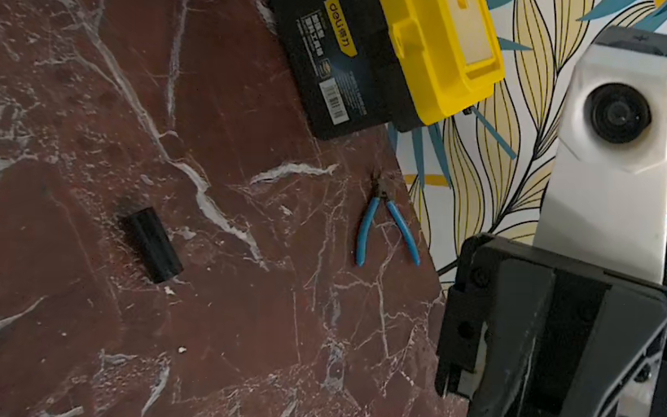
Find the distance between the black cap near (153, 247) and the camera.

43.5 centimeters

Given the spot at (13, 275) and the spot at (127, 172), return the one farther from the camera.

The spot at (127, 172)

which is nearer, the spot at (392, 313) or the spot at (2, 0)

The spot at (2, 0)

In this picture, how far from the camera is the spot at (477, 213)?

76.1 centimeters

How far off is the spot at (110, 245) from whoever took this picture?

42.5 centimeters

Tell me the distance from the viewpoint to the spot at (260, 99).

55.8 centimeters

